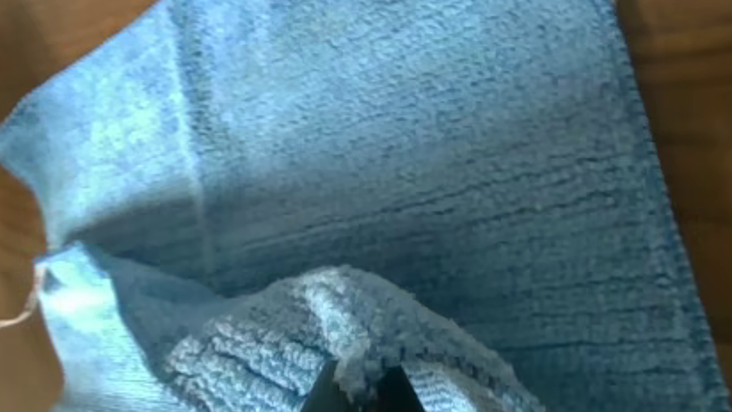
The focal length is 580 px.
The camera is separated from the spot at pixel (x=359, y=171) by 173 millimetres.
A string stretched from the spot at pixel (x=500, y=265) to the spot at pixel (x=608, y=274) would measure 26 millimetres.
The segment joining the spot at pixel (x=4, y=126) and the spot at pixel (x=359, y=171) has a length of 228 millimetres.
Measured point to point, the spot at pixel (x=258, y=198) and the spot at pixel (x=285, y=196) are 12 millimetres apart.
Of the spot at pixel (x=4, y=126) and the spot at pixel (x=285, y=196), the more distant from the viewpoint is the spot at pixel (x=4, y=126).
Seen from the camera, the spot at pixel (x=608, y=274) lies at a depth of 133 millimetres.
